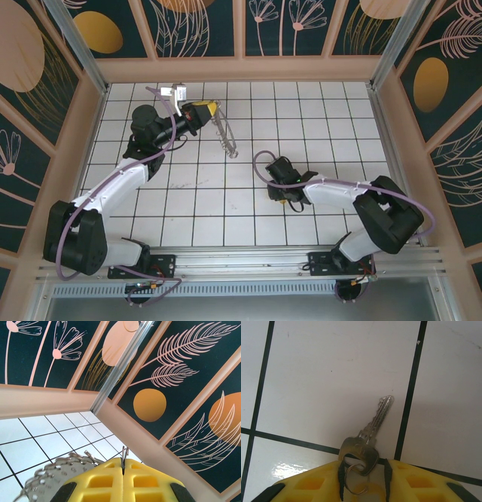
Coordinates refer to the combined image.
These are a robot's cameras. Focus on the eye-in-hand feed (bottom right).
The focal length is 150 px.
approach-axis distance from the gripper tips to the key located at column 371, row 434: 0.011 meters.
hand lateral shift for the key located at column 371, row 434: Right by 0.004 meters.
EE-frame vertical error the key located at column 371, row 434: Up by 0.018 meters.
